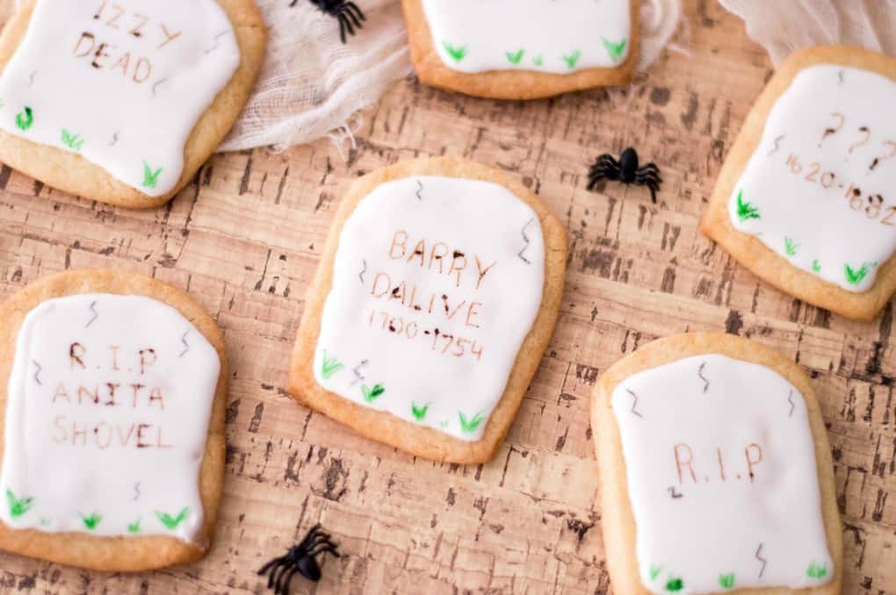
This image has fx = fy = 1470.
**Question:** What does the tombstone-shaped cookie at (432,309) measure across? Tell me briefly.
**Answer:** It measures about 6.8 centimeters.

